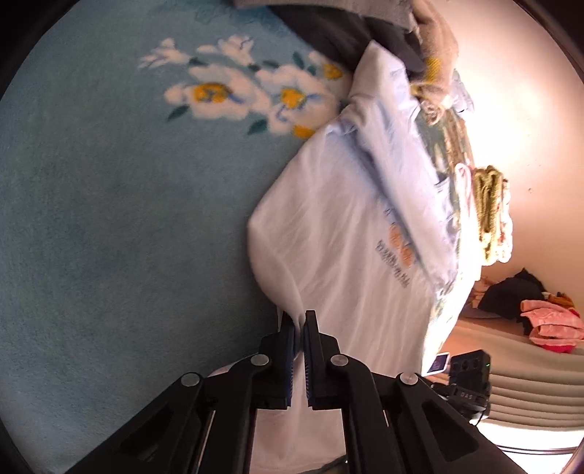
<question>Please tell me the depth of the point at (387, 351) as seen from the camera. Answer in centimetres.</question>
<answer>24.0 cm</answer>
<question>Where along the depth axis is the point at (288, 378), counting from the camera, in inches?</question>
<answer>2.9 in</answer>
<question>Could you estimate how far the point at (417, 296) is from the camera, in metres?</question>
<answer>0.284 m</answer>
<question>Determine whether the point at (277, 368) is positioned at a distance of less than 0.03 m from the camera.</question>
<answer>No</answer>
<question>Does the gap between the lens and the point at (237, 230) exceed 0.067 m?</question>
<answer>Yes</answer>
